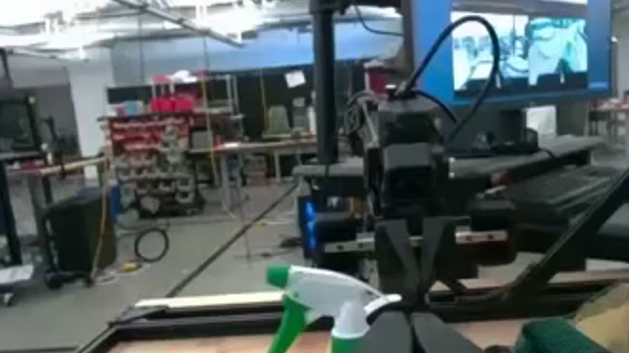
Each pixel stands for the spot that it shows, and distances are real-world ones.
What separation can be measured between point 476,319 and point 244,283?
2469 millimetres

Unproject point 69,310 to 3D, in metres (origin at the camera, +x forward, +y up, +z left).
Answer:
(2.880, -0.626, 1.135)

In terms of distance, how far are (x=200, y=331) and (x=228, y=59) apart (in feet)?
14.819

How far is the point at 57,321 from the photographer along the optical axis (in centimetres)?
275.1

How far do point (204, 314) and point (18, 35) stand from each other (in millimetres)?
5030

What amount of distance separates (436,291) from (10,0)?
5.111 m

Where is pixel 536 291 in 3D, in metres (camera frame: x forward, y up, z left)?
(0.549, -0.106, -0.206)

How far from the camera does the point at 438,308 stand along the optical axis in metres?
0.541

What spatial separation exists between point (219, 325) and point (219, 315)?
2.4 centimetres

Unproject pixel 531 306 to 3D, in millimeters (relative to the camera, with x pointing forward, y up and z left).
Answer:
(530, -116, -194)

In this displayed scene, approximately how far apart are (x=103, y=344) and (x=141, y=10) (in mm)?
4591

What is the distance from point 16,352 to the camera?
2.525m

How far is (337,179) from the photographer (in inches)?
22.49

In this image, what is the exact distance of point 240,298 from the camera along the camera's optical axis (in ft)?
2.033

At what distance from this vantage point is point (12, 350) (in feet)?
8.293

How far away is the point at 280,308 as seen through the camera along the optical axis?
1.925 ft

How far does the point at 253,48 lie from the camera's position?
16.117 feet

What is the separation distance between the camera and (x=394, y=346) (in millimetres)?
88
